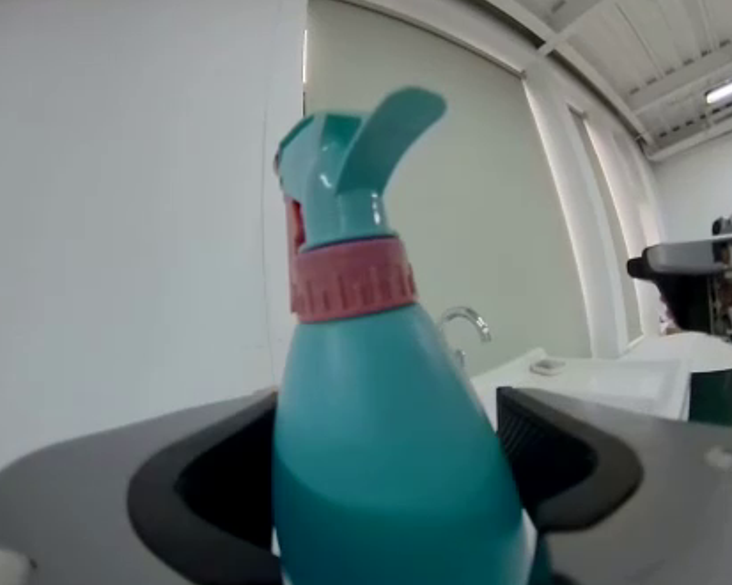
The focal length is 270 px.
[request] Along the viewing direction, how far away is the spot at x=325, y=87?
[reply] Maybe 80.0 centimetres.
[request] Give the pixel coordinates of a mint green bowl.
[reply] I don't see a mint green bowl.
